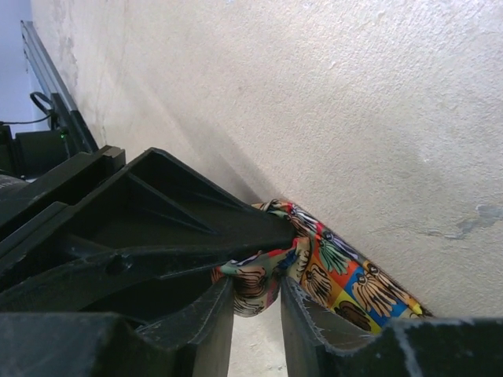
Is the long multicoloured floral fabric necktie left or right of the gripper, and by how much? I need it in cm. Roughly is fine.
Right by 4 centimeters
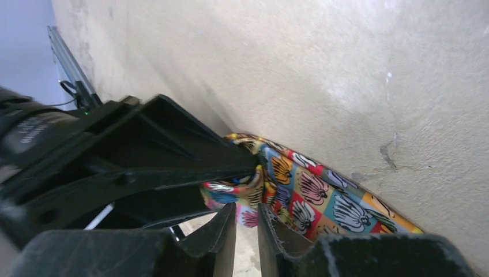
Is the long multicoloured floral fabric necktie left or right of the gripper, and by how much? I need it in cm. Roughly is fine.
Right by 4 centimeters
